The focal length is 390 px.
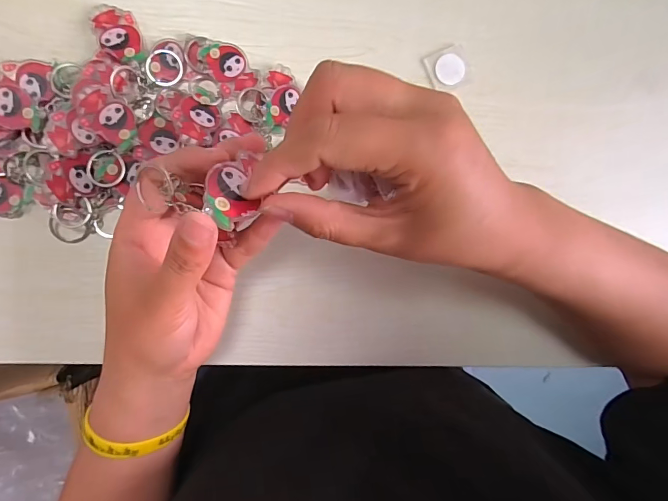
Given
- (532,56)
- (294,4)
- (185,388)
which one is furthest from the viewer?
(532,56)

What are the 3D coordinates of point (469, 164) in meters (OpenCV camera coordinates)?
(0.052, -0.033, 0.159)

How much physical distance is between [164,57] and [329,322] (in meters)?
0.226

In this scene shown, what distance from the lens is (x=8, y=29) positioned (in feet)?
0.804

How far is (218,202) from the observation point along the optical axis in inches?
6.74

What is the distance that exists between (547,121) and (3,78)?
0.397m

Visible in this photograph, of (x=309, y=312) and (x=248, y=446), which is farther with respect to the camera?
(x=309, y=312)

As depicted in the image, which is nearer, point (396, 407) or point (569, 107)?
point (396, 407)

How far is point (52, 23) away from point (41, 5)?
0.59 inches

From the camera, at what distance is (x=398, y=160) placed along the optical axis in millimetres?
149

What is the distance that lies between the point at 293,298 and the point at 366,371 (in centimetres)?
7.7

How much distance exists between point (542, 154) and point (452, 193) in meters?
0.216

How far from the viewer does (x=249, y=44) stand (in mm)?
277

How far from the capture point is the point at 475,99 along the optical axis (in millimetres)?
318

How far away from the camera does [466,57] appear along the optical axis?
1.018 feet

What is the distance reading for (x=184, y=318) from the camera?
191 mm

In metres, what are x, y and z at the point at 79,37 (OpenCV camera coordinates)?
(-0.178, -0.149, 0.253)

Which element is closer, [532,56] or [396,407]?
[396,407]

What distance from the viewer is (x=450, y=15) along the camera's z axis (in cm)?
30.9

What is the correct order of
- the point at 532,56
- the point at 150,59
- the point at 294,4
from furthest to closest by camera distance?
the point at 532,56
the point at 294,4
the point at 150,59

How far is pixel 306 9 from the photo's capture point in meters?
0.291

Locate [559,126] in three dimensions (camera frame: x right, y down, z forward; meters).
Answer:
(0.177, -0.098, 0.334)

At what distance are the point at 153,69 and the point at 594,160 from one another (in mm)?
345
